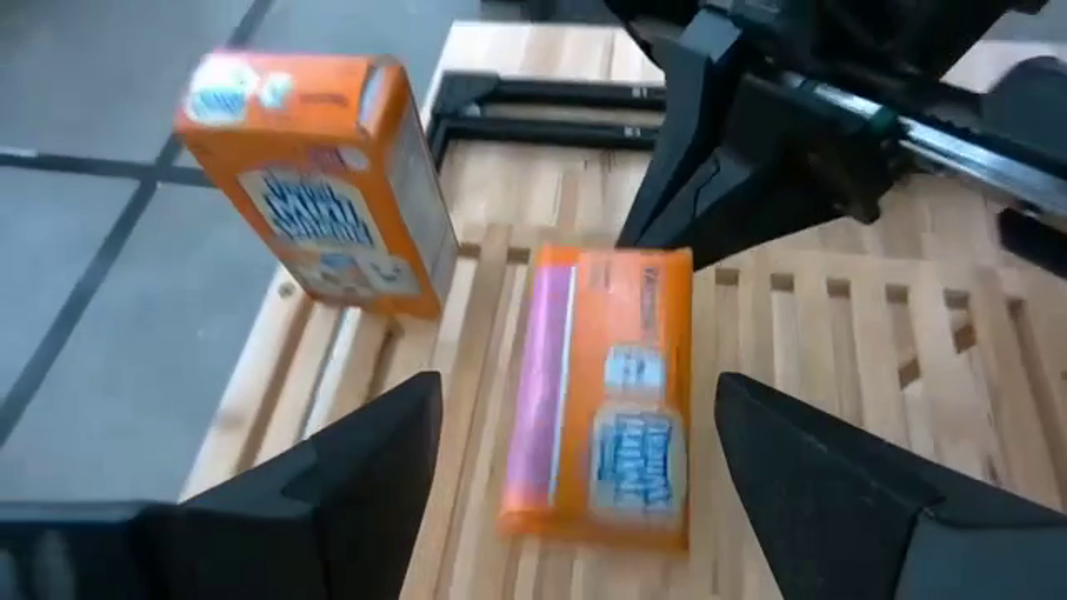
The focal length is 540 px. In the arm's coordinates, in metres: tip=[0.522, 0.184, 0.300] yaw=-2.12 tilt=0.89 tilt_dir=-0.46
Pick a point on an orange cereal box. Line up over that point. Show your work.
Orange cereal box: at (297, 124)
Spot straight below the gripper: (588, 411)
Error right in the image: about -0.087 m
Error up in the image: about 0.098 m
Image right, in the arm's axes = (cos(yaw), sin(yaw)) = (cos(-2.12), sin(-2.12)) = (-0.522, -0.853)
Image up, in the arm's axes = (-sin(yaw), cos(yaw)) = (0.853, -0.522)
Move = error right * image right + error up * image up = -0.087 * (-0.522, -0.853) + 0.098 * (0.853, -0.522) = (0.129, 0.023) m
Goal = tip + move = (0.522, 0.184) + (0.129, 0.023) = (0.651, 0.207) m
Distance to move = sqrt(0.129^2 + 0.023^2) = 0.131 m
Lined up to begin with (within 0.02 m)? 0.131 >= 0.02, so no
